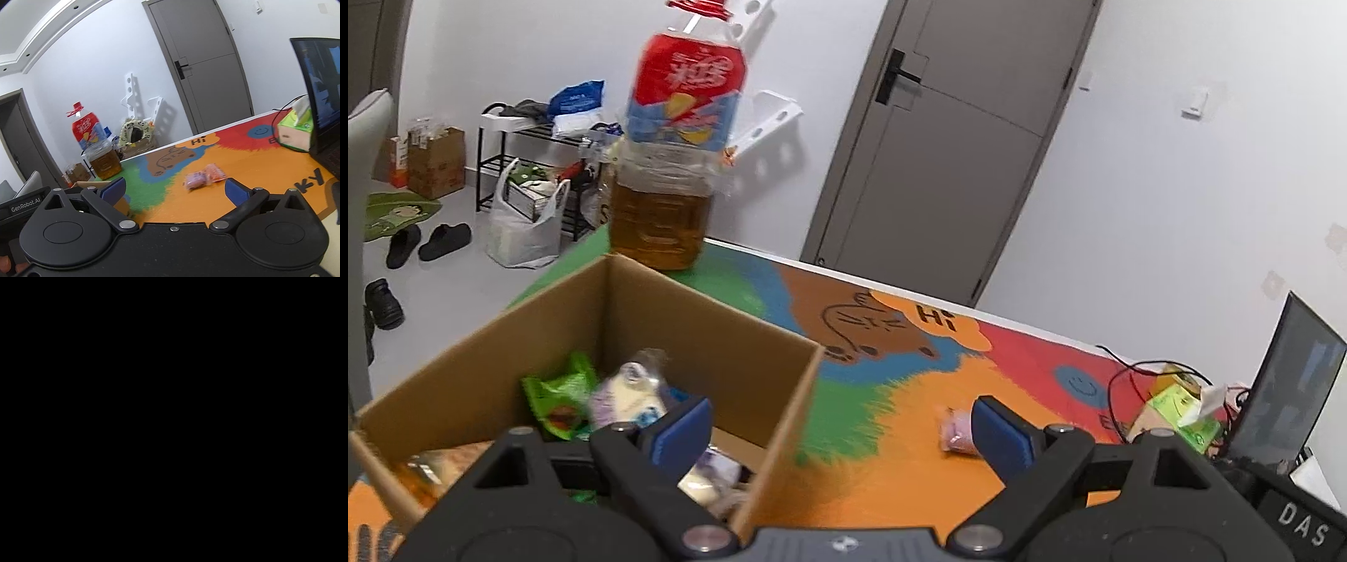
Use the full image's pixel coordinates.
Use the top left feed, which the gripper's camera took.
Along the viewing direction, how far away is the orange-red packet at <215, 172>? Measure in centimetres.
33.9 centimetres
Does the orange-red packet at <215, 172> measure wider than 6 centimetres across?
No
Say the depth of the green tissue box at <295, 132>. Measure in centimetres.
28.9 centimetres
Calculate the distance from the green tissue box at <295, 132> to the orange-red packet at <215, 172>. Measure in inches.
8.5 inches
